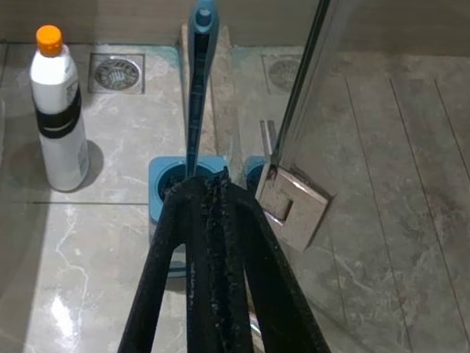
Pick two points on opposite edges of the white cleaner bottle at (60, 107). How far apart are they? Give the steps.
Actual size ≈ 5.6 cm
Edge pixels: (36, 111), (80, 104)
Apparent size = sqrt((80 - 36)^2 + (111 - 104)^2) = 45 px
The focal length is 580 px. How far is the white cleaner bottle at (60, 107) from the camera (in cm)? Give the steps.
Distance from the camera = focal length * actual size / apparent size = 580 * 5.6 / 45 = 72.2 cm
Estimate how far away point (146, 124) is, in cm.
91.6
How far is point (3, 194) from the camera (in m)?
0.834
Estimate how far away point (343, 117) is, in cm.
41.9
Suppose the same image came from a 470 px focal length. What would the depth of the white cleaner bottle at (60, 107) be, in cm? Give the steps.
Distance from the camera = focal length * actual size / apparent size = 470 * 5.6 / 45 = 58.5 cm
